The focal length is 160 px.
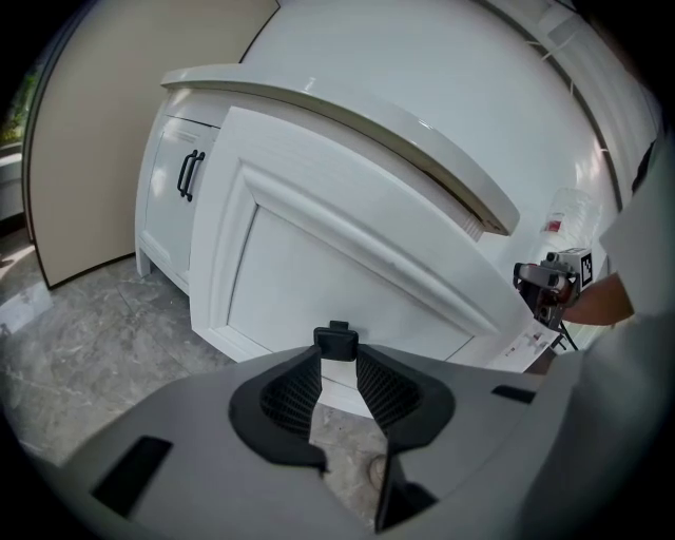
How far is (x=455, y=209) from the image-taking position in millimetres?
226
